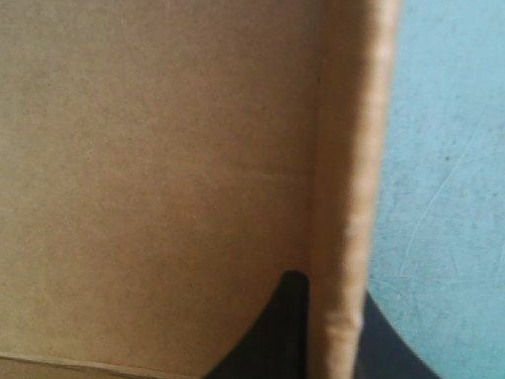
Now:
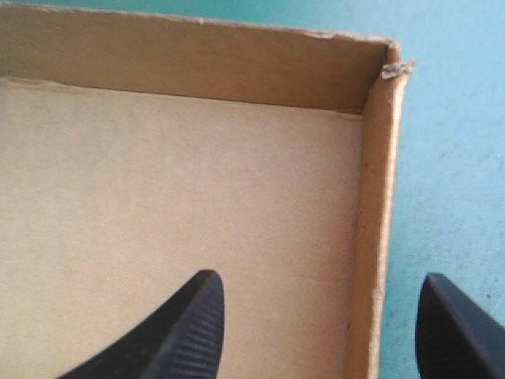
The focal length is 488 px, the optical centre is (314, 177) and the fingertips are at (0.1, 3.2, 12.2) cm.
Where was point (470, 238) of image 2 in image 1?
[428, 102]
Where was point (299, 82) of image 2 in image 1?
out of view
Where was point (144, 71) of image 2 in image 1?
out of view
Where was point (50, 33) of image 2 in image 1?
out of view
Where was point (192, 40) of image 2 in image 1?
out of view
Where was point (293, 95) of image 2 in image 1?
out of view
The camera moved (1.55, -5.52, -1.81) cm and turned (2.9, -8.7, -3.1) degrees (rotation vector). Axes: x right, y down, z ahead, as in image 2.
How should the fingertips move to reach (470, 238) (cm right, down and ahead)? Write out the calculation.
Same point in image 1: (428, 102)
Lens distortion: small
Without the rotation = (428, 102) rotated by (-2.9, 8.7, 3.1) degrees = (512, 133)
Parallax in y = 133 - 238 = -105 px
Pixels from centre = 133 - 177 = -44 px
Depth = (focal length * move down - pixels from centre * move ahead) / parallax = (488 * (-5.52) - (-44) * (-1.81)) / (-105) = (-2693.76 - 79.64) / (-105) = -2773.4 / (-105) = 26.4 cm
Right of the camera = (x - centre x) * depth / focal length = (470 - 314) * 26.4 / 488 = 8.4 cm
Down from the camera = (y - centre y) * depth / focal length = (238 - 177) * 26.4 / 488 = 3.3 cm
Offset = (right, down, depth) - fingertips = (8.4, 3.3, 26.4) - (0.1, 3.2, 12.2) = (8.3, 0.1, 14.2) cm
Between the fingers? no
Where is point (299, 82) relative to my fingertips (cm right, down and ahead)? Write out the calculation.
Same point in image 1: out of view, so can't triangulate
Depth by eye ≈ 23.6 cm
Right of the camera = (x - centre x) * depth / focal length = (299 - 314) * 23.6 / 488 = -0.7 cm
Down from the camera = (y - centre y) * depth / focal length = (82 - 177) * 23.6 / 488 = -4.6 cm
Offset = (right, down, depth) - fingertips = (-0.7, -4.6, 23.6) - (0.1, 3.2, 12.2) = (-0.8, -7.8, 11.4) cm
Between the fingers? no
